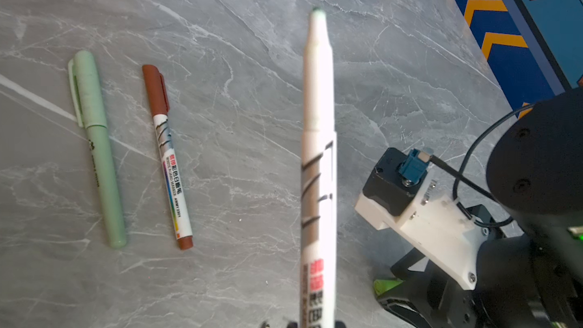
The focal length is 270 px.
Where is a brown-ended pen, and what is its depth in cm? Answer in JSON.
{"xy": [168, 154], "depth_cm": 20.7}
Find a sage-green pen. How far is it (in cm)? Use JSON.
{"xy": [100, 146], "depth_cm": 18.8}
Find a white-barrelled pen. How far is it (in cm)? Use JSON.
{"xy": [318, 162], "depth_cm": 7.3}
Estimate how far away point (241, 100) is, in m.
0.261
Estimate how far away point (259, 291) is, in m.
0.217
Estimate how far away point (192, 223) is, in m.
0.210
